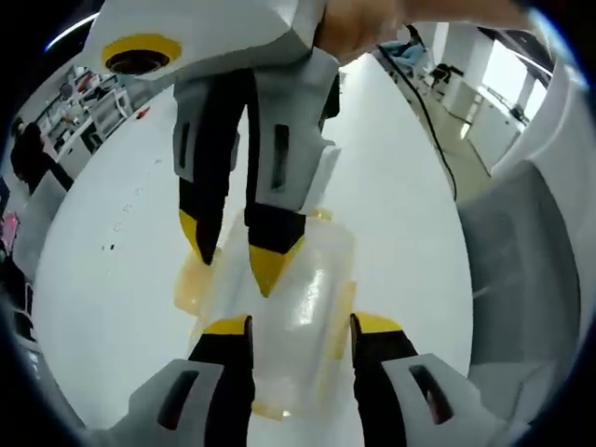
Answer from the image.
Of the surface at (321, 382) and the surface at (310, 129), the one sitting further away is the surface at (321, 382).
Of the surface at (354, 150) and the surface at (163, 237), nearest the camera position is the surface at (163, 237).
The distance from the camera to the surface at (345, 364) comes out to seventeen centimetres.
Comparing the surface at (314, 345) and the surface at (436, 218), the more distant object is the surface at (436, 218).
